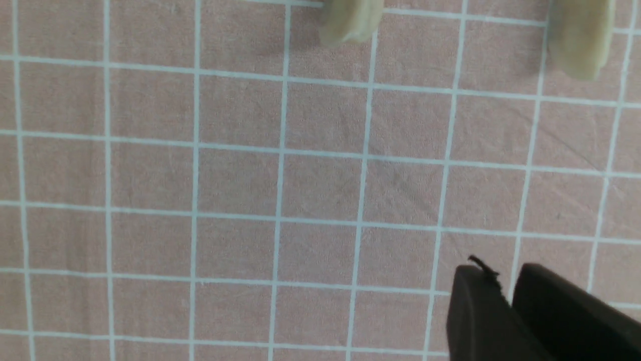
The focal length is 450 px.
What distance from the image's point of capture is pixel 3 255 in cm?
27.0

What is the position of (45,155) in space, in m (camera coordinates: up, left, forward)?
(0.017, 0.160, 0.260)

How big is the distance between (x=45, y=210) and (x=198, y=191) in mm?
89

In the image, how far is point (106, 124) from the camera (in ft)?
0.849

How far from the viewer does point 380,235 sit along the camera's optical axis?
0.279 meters

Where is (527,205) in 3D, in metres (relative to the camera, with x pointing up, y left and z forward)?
(-0.012, -0.125, 0.281)

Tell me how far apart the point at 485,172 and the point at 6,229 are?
0.287 meters

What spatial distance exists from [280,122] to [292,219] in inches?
2.32

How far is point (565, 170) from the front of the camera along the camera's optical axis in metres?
0.279

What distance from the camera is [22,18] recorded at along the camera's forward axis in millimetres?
248

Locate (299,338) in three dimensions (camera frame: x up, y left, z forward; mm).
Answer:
(-97, 16, 287)

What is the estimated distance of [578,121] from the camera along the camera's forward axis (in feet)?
0.896

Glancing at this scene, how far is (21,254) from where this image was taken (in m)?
0.270

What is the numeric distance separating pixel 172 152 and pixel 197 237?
53mm

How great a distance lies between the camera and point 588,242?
0.288 meters

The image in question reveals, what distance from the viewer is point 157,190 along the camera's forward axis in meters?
0.266

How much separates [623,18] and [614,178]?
0.314 feet

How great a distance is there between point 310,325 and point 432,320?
0.078 metres
